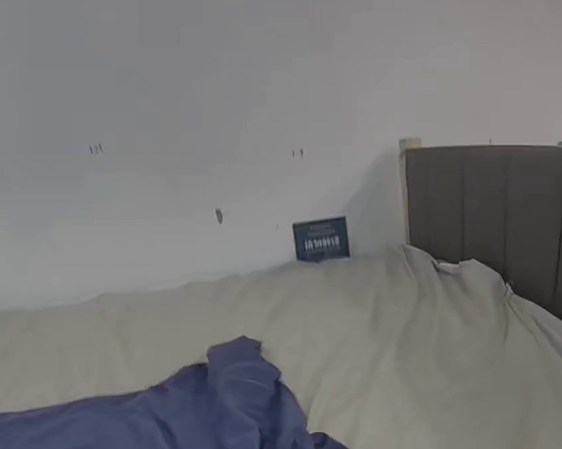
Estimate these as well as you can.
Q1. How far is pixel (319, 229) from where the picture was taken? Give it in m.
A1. 1.231m

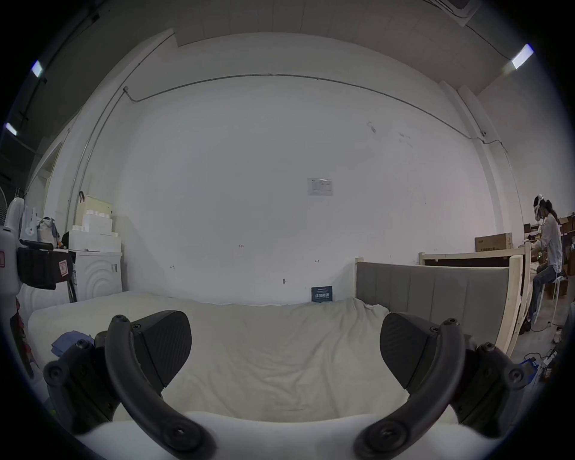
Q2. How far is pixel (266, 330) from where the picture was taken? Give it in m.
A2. 0.741m

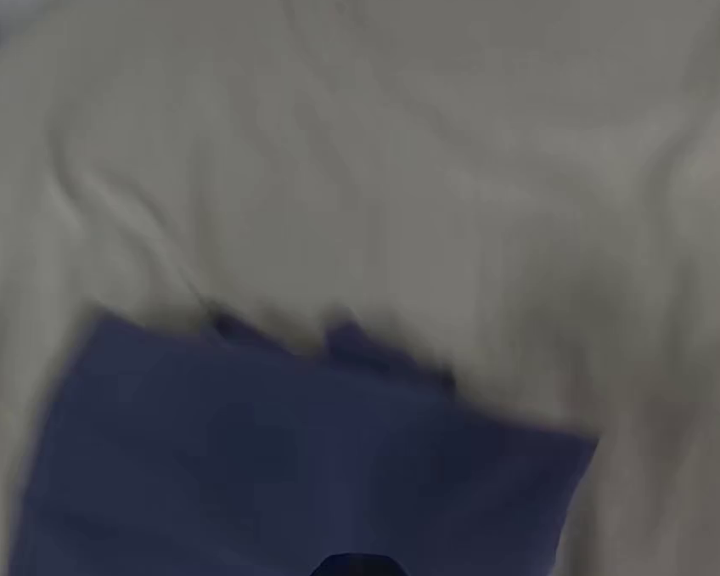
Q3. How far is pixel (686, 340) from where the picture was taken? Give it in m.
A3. 0.164m

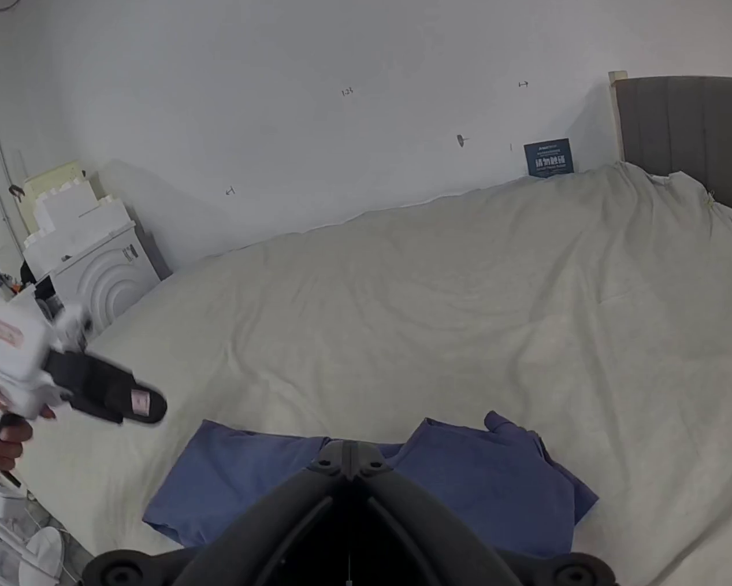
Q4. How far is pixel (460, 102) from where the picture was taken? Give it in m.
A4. 0.982m

